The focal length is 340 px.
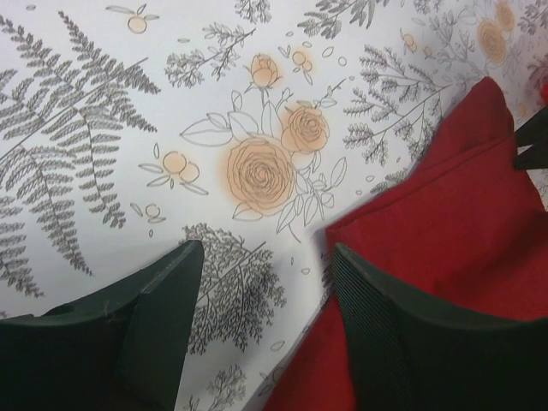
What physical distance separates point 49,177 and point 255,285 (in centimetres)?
10.0

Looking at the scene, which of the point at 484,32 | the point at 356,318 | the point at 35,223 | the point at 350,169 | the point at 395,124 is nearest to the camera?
the point at 356,318

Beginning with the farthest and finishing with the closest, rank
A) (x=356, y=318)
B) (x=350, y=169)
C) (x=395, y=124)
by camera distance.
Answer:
(x=395, y=124) → (x=350, y=169) → (x=356, y=318)

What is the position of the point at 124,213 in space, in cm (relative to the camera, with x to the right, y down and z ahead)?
(-6.0, 0.2, 14.2)

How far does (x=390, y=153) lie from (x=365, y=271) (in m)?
0.13

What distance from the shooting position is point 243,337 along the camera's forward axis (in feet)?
0.52

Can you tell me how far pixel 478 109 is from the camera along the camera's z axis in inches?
9.14

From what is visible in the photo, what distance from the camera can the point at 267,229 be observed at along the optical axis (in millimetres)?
171

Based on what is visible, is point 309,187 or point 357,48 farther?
point 357,48

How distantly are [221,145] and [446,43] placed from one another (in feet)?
0.69

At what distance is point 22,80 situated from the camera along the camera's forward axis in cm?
13.1

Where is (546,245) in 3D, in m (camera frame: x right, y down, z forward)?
(0.186, 0.024, 0.221)

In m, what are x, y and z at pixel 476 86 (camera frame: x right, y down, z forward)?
(0.151, -0.088, 0.239)

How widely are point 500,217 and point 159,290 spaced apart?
241 millimetres

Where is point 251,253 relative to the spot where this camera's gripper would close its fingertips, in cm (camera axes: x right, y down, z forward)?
(-0.6, 0.4, 1.6)

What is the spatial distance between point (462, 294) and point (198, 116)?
185mm

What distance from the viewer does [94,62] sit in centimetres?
14.4

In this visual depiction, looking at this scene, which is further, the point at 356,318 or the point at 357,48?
the point at 357,48

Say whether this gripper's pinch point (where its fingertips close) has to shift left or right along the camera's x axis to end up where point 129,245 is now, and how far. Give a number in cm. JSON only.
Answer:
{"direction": "left", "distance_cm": 5.7}

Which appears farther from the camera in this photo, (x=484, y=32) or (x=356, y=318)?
(x=484, y=32)

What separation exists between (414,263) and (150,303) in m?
0.17

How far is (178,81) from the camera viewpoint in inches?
6.27

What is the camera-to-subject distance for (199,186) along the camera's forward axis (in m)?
0.16

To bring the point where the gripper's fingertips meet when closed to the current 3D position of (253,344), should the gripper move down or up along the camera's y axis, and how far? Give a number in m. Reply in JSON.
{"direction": "down", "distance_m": 0.047}

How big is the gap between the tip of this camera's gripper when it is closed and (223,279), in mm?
26

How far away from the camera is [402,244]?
0.20 meters

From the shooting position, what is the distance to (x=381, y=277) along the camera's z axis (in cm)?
10.0
